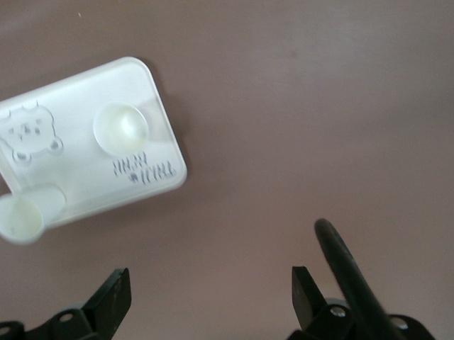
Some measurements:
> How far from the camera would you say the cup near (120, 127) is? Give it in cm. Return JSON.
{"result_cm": 42.4}
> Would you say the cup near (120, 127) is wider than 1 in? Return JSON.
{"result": true}
